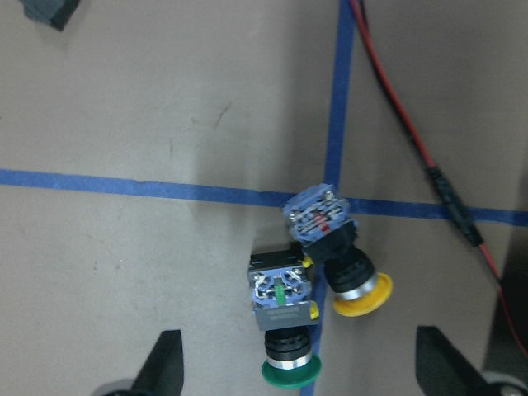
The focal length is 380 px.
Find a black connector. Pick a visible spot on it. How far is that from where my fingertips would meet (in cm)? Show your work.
Where the fingertips would meet: pixel (295, 336), depth ≈ 16.0 cm
Black connector: pixel (459, 214), depth ≈ 24.2 cm
Forward = object depth − fingertip depth = 24.2 − 16.0 = 8.2 cm
Right of the fingertips ≈ 11.0 cm
Down from the fingertips ≈ -4.8 cm
Straight-line distance = √(forward² + right² + down²) = √(8.2² + 11.0² + (-4.8)²) = 14.5 cm
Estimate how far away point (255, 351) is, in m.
0.27
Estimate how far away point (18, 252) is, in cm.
24.6
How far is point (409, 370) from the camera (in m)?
0.27
